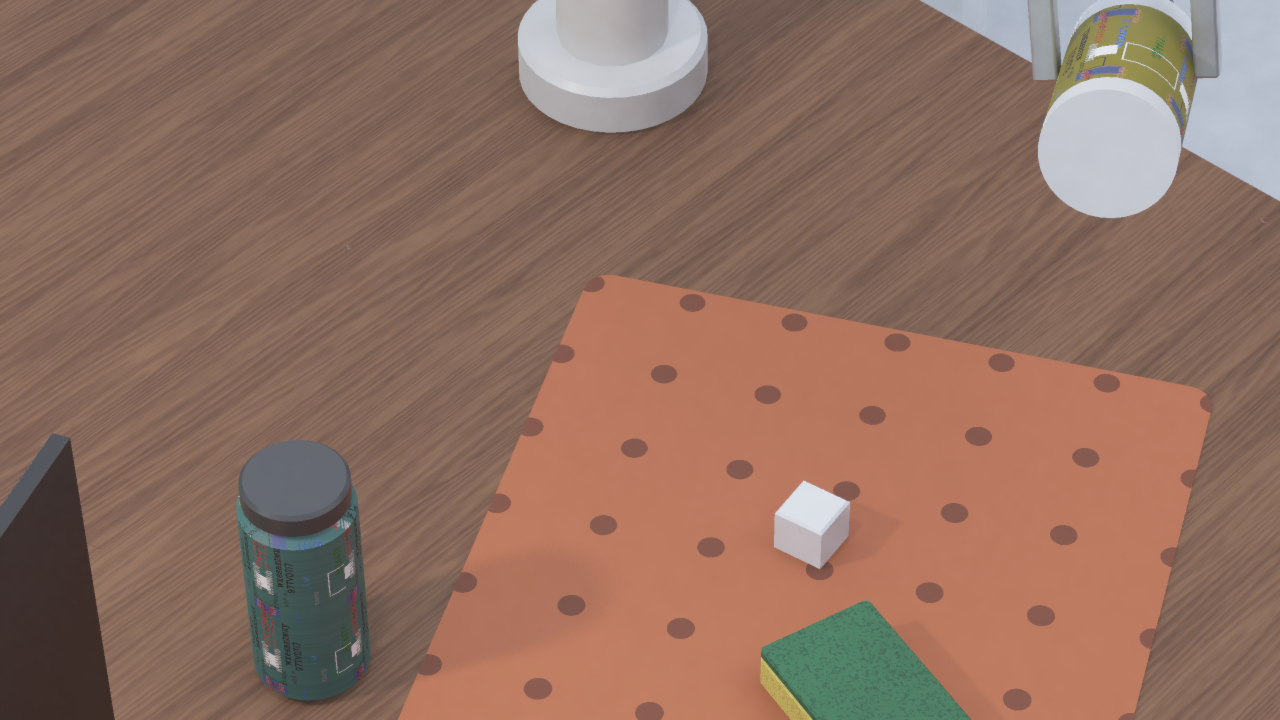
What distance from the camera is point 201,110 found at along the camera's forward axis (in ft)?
7.506

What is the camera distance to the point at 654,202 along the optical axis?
7.307ft

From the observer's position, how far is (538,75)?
226.1cm

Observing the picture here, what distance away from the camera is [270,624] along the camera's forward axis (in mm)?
1916

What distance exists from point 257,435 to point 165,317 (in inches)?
4.35

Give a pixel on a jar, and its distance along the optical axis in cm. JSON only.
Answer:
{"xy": [303, 570], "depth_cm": 188.2}

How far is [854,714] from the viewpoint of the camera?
1.913 m

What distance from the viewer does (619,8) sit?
87.80 inches

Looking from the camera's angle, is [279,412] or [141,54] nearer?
[279,412]

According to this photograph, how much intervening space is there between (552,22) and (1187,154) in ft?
1.266

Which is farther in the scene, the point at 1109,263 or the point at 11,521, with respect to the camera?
the point at 1109,263

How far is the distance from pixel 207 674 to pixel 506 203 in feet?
1.275

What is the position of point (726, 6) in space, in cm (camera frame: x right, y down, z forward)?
(5.3, -21.8, 235.5)

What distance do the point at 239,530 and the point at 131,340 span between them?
0.288m

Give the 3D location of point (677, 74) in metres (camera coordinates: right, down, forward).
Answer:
(0.022, -0.169, 2.258)

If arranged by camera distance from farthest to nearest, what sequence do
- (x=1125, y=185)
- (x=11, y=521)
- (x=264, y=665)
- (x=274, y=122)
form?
(x=274, y=122) → (x=264, y=665) → (x=1125, y=185) → (x=11, y=521)

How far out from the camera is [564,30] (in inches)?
89.06

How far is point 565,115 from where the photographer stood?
89.21 inches
